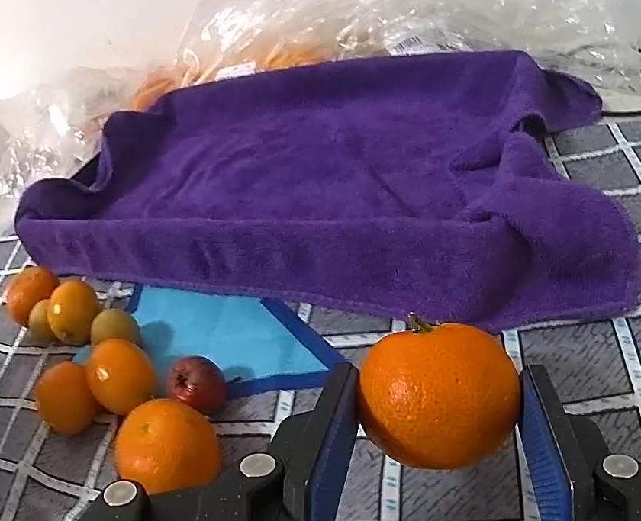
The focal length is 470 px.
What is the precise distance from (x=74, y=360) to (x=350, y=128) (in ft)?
0.758

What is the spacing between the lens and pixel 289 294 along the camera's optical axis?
0.208 meters

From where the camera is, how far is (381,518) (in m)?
0.126

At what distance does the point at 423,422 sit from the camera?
9.3 centimetres

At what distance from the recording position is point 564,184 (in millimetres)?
163

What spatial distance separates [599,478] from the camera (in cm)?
6.3

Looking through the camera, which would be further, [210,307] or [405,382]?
[210,307]

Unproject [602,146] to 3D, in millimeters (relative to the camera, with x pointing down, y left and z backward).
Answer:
(-67, -158, -229)

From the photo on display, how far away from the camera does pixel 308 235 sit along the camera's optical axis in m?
0.187

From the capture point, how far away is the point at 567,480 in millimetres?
64

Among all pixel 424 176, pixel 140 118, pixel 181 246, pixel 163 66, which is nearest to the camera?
pixel 181 246

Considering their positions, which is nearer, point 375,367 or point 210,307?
point 375,367

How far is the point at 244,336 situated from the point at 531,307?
0.397 ft

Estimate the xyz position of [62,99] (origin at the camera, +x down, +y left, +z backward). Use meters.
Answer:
(-0.168, 0.294, -0.441)

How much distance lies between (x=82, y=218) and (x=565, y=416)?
346 mm

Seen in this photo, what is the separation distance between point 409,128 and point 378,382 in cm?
23.1

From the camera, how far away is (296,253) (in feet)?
0.635

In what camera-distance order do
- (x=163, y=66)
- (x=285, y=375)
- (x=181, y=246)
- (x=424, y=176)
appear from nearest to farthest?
(x=285, y=375) < (x=181, y=246) < (x=424, y=176) < (x=163, y=66)

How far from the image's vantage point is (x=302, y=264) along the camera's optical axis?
0.639 ft

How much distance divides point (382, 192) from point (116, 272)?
0.526 feet

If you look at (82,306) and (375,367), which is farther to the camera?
(82,306)

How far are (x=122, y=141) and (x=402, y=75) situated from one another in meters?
0.236

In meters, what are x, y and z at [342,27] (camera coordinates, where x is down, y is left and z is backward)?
(-0.220, -0.011, -0.411)
